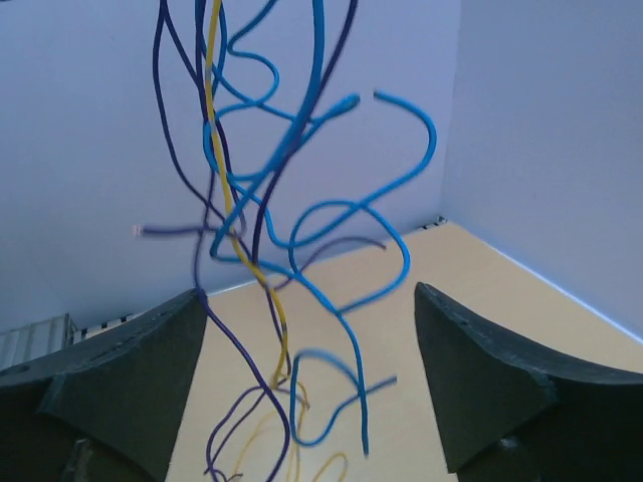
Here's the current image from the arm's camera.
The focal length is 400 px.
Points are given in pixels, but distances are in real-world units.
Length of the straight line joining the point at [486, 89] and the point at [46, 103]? 63.7 cm
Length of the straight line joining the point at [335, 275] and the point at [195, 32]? 42.6 cm
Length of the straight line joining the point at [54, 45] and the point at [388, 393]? 58.3 cm
